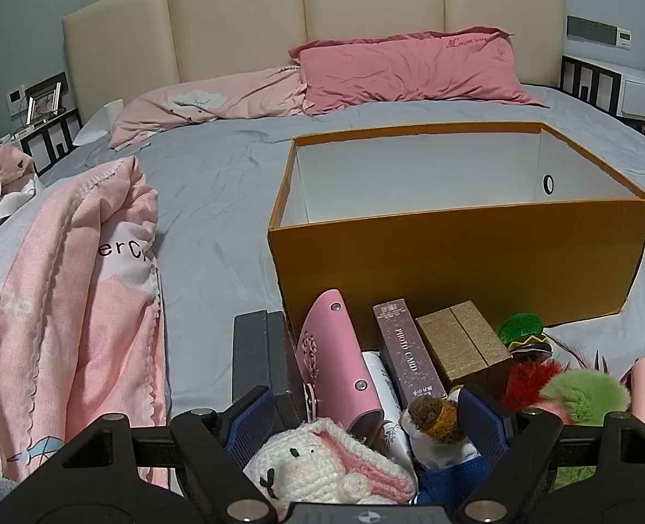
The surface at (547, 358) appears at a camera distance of 0.258 m.
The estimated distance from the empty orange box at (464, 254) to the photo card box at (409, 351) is 0.077 m.
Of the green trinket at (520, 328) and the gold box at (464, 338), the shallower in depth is the gold box.
